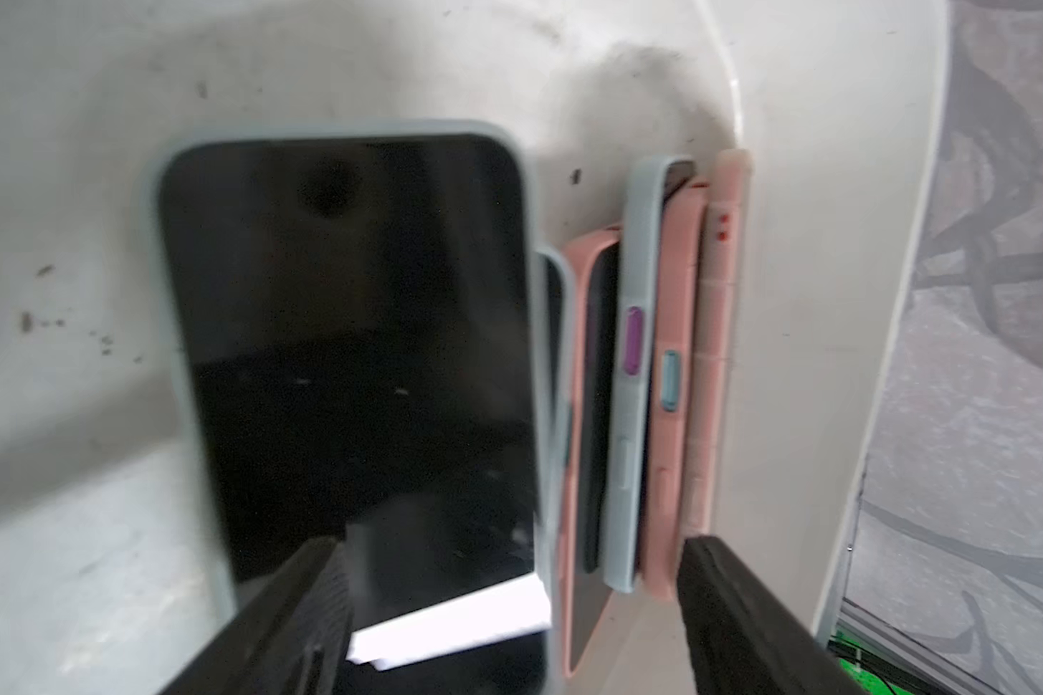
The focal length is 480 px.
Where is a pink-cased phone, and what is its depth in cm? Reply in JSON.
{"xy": [679, 243], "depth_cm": 14.4}
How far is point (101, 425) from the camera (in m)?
0.092
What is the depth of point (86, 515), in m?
0.094
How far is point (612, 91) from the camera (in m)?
0.168
